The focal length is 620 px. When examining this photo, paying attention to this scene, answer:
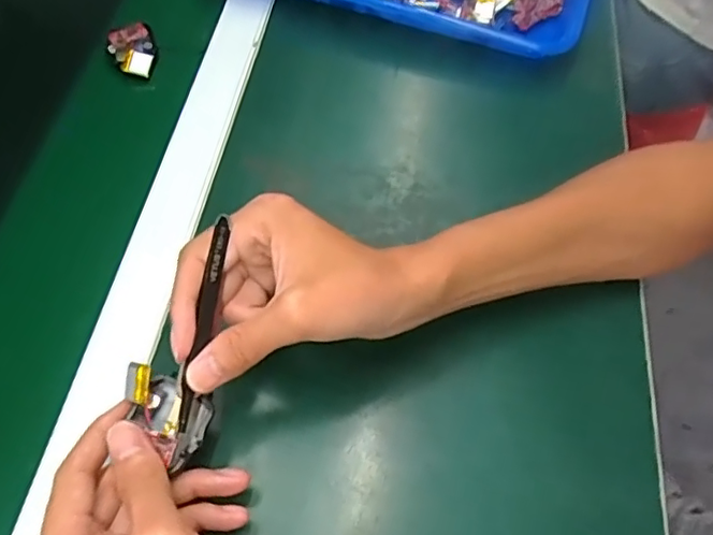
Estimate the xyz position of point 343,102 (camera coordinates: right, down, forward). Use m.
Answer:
(-0.011, -0.132, 0.496)

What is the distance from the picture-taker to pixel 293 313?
289mm

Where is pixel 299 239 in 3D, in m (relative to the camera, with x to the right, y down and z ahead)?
(-0.029, -0.014, 0.310)

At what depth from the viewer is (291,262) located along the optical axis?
307mm

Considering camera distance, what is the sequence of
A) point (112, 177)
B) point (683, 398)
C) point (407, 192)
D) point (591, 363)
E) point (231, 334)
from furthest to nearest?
1. point (683, 398)
2. point (112, 177)
3. point (407, 192)
4. point (591, 363)
5. point (231, 334)

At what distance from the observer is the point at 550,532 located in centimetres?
32.6

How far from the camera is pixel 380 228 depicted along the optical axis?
1.390ft

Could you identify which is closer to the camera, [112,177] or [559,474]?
[559,474]

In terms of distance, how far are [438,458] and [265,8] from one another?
406mm

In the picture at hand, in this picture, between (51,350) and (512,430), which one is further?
(51,350)

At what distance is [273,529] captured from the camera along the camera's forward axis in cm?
32.5

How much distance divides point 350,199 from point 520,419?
0.605 ft

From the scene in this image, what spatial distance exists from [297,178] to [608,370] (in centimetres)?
23.9

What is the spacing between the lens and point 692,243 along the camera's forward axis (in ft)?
1.229

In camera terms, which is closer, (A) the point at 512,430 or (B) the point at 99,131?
(A) the point at 512,430

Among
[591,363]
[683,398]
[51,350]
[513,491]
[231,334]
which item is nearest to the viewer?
[231,334]

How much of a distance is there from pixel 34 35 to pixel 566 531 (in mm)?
1766

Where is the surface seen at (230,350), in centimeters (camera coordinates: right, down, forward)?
(-6.1, 4.0, 30.0)

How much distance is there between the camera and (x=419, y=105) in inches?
19.33

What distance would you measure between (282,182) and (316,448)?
186 millimetres

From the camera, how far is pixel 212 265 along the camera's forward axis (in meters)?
0.303

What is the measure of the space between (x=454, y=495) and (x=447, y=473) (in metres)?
0.012

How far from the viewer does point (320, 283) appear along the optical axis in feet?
0.981
